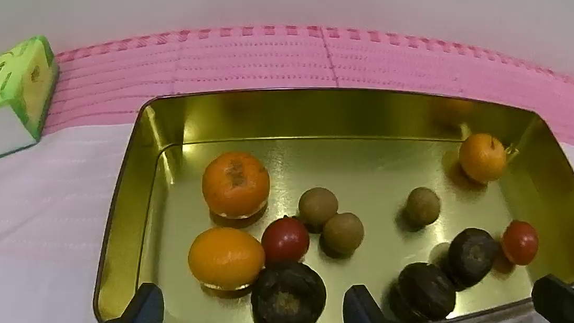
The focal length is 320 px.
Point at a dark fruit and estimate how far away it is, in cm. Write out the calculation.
Position in the image: (289, 294)
Edge pixels: (251, 299), (325, 299)
Apparent size = 325 - 251 = 74 px
Real size ≈ 3.8 cm
Depth = focal length * real size / apparent size = 320 * 3.8 / 74 = 16.4 cm
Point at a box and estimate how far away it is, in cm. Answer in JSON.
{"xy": [1, 117], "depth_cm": 23.0}
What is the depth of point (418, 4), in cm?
30.3
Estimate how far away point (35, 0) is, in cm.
28.8
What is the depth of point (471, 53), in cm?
32.3
